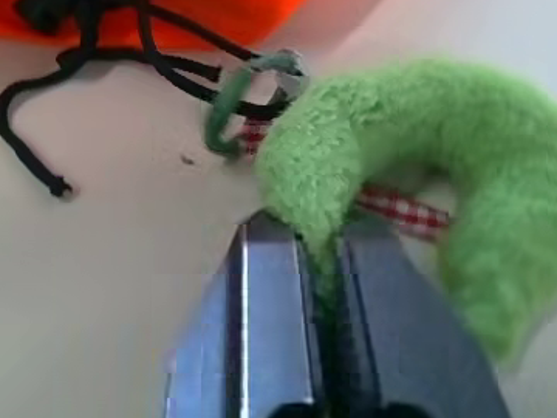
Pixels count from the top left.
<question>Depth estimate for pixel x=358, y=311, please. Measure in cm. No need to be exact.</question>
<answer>~7 centimetres</answer>
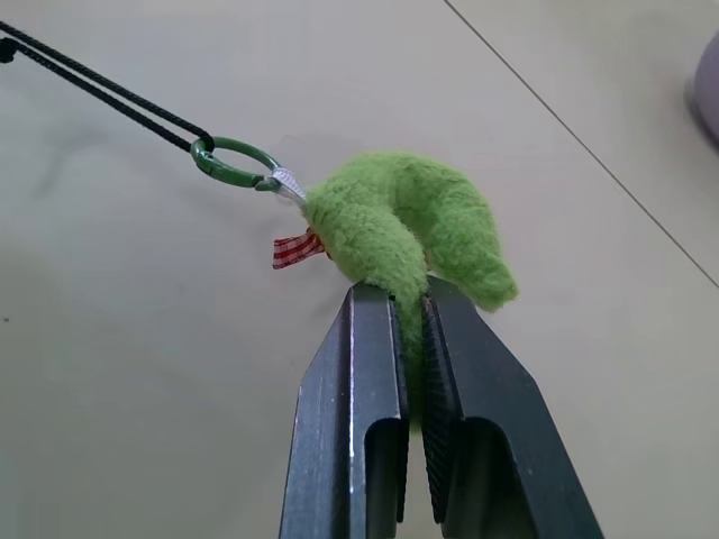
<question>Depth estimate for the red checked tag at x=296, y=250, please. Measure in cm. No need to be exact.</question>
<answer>~12 centimetres</answer>
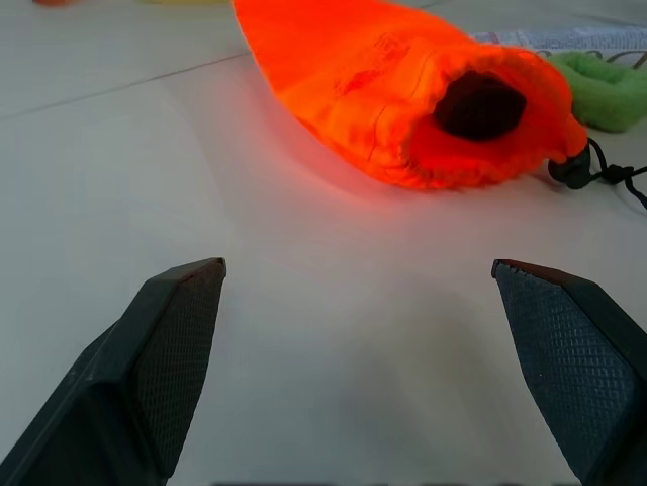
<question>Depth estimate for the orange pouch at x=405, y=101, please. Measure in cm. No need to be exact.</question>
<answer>~15 centimetres</answer>
